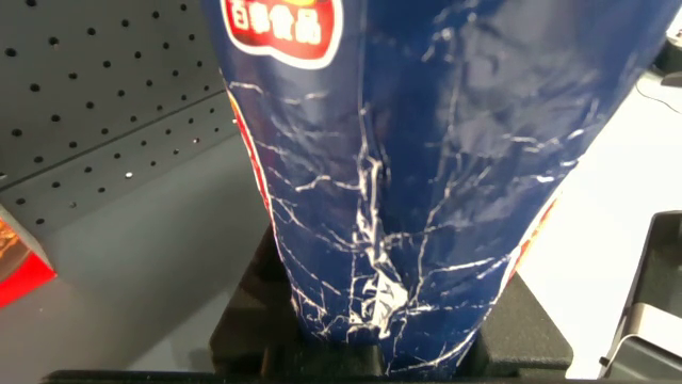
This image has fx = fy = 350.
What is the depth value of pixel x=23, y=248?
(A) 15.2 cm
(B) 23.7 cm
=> (B)
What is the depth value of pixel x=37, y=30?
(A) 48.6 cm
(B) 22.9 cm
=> (B)
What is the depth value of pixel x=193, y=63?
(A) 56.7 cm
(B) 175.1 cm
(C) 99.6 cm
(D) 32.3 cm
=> (D)
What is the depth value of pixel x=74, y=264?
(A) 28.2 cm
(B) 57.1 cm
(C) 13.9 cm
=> (A)
